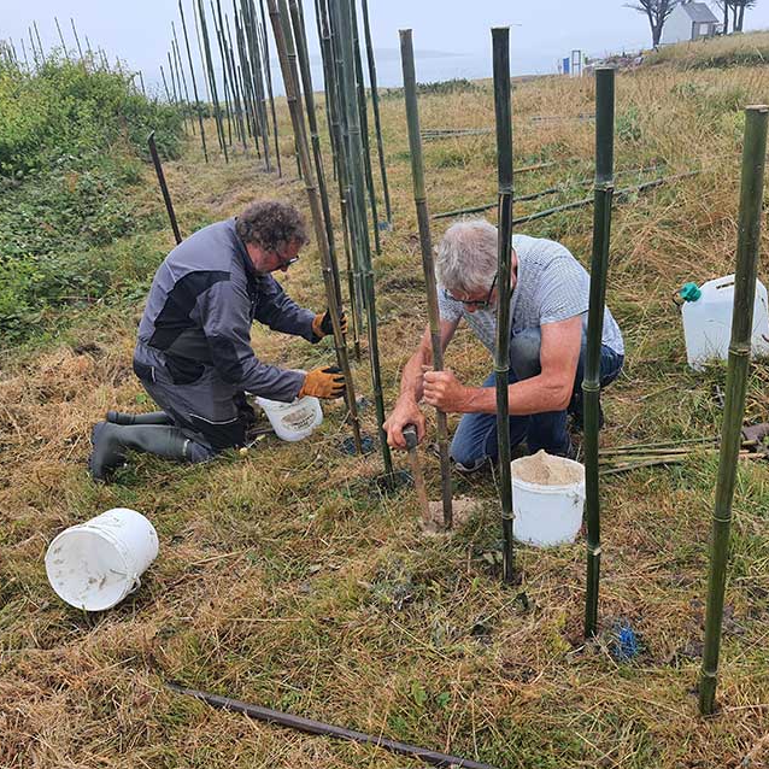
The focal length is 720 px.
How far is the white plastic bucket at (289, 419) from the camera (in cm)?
322.5
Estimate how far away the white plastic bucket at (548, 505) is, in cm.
231.1
